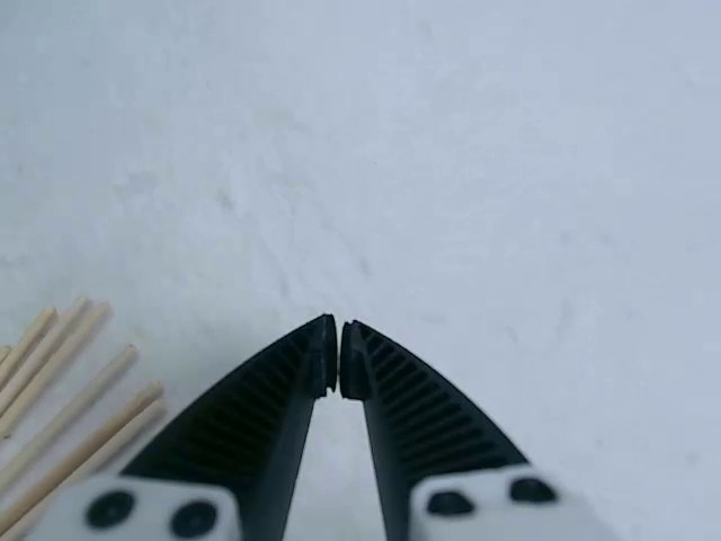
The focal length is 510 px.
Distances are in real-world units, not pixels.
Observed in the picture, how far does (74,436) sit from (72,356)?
3.4cm

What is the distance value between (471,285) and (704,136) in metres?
0.12

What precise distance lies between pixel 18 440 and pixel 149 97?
6.57 inches

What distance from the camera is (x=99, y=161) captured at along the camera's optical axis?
0.24 meters

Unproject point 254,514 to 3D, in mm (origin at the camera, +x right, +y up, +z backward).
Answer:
(-18, -37, -78)

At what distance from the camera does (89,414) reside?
0.719 ft

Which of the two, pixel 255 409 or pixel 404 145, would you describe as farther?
pixel 404 145

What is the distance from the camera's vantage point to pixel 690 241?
0.21 meters

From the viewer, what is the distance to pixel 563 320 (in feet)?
0.68

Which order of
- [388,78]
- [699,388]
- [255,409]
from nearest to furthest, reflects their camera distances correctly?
[255,409], [699,388], [388,78]

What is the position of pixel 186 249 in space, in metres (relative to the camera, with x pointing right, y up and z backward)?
(-0.083, 0.010, -0.230)

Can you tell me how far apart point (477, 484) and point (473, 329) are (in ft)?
0.43

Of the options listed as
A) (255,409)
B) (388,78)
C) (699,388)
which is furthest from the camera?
(388,78)

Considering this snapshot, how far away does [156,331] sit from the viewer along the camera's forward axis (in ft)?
0.73

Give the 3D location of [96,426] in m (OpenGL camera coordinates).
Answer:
(-0.117, -0.066, -0.218)

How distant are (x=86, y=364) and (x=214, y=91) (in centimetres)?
13.8

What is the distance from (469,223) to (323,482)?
0.12 metres

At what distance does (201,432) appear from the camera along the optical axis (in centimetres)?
9.4

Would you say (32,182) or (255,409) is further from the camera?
(32,182)

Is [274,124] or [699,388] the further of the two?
[274,124]

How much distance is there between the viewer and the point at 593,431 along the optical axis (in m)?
0.20

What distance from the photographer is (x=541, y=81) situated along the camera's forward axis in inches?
9.01

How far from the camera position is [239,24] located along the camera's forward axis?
25.1cm
